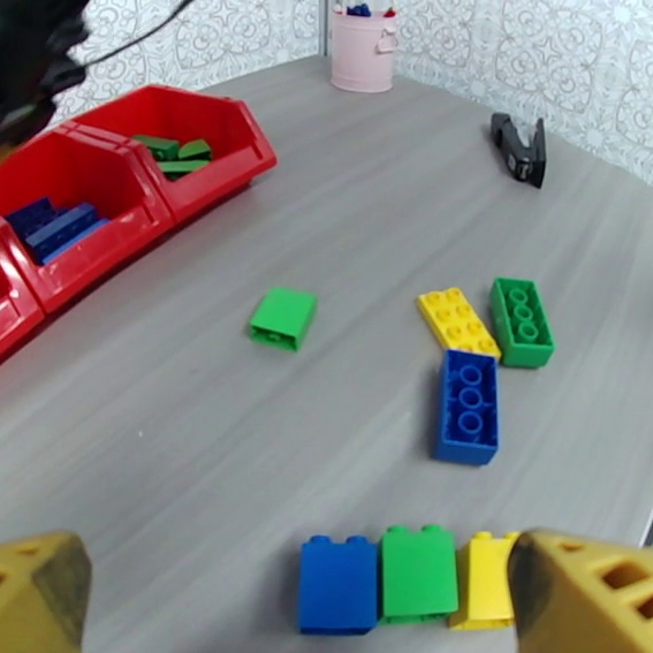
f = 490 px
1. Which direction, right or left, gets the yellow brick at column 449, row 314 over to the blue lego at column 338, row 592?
Left.
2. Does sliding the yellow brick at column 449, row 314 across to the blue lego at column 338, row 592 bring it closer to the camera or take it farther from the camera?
Closer.
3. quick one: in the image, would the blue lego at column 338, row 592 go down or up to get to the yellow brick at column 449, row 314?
Up.
